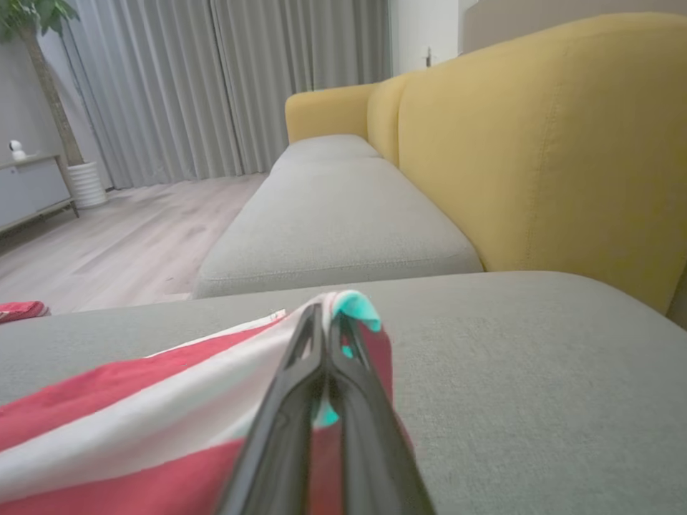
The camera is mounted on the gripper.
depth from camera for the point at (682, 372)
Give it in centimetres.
29.5 cm
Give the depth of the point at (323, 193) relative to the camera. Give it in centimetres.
99.5 cm
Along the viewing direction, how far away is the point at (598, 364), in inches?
12.1 in
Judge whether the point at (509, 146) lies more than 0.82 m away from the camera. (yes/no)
No
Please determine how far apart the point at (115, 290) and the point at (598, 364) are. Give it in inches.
64.0 in
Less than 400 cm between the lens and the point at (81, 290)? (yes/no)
Yes
